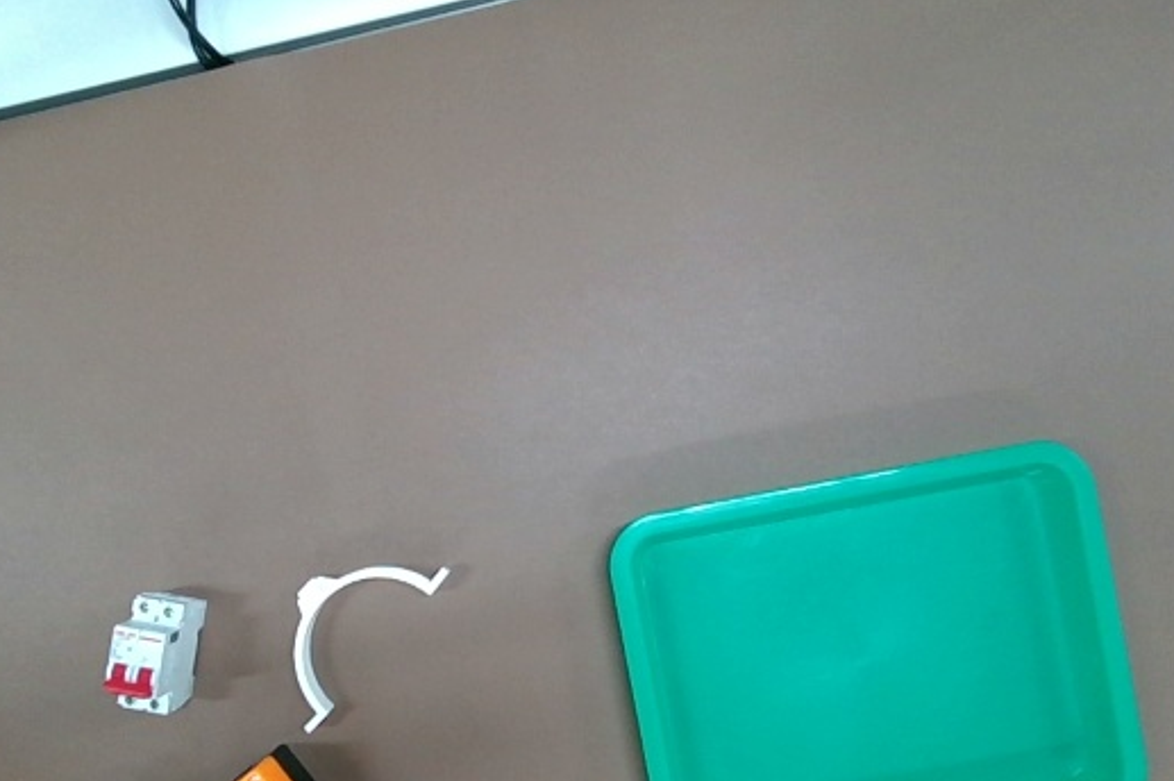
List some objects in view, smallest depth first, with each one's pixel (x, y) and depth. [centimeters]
1. white circuit breaker: [151, 664], 58.7 cm
2. white curved plastic part: [319, 591], 62.4 cm

